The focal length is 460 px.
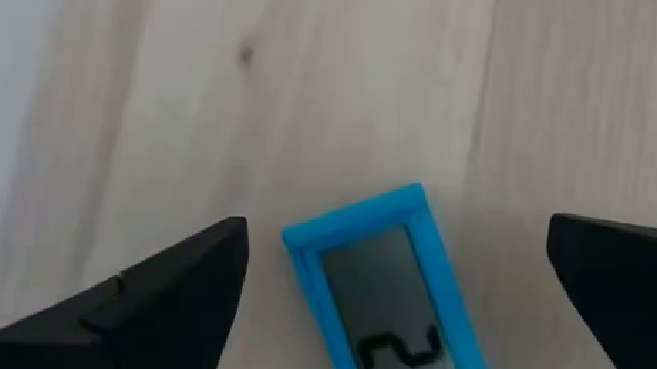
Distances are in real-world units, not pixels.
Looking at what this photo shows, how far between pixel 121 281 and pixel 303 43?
7.8 centimetres

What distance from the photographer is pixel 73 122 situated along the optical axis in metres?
0.128

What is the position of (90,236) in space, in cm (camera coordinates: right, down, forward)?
(-6.2, 1.3, 12.6)

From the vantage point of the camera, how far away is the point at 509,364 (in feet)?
0.391

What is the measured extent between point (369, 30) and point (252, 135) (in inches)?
1.69

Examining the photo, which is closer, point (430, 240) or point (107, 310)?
point (107, 310)

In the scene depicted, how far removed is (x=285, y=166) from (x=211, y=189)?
0.067 ft

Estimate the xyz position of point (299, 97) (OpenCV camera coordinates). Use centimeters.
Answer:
(-0.8, -2.4, 12.5)

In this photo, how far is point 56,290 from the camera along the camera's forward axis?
12.6 centimetres

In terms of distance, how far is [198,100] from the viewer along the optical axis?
0.127 m

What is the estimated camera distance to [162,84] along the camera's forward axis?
0.127 metres

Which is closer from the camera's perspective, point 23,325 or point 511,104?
point 23,325

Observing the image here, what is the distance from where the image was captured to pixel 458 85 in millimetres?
123

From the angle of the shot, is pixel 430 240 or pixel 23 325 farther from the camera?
pixel 430 240

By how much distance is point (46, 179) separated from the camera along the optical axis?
12.8 centimetres

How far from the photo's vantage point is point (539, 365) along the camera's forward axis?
4.68 inches

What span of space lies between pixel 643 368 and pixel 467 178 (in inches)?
2.31

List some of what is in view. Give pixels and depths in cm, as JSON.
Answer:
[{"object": "flat teal tag", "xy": [391, 310], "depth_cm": 10.9}]
